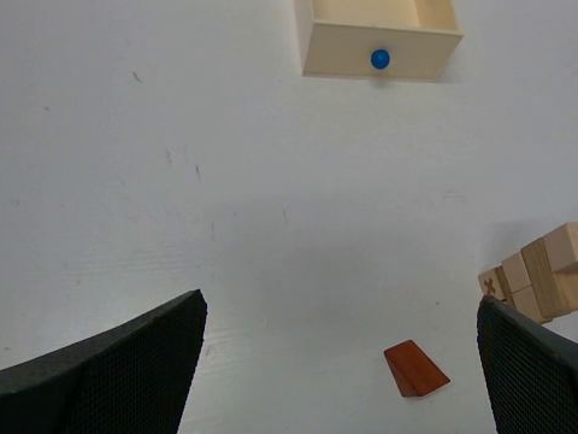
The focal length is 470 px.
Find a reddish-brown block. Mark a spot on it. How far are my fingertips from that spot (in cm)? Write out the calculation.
Where the fingertips would meet: at (338, 300), depth: about 14.9 cm
Reddish-brown block: at (416, 369), depth: about 39.1 cm
Forward = object depth - fingertip depth = 39.1 - 14.9 = 24.2 cm
Right of the fingertips: about 5.5 cm
Down from the fingertips: about 8.6 cm
Total distance = sqrt(forward^2 + right^2 + down^2) = sqrt(24.2^2 + 5.5^2 + 8.6^2) = 26.3 cm
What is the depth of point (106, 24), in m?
0.446
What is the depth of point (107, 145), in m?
0.410
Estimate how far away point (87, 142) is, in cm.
40.6
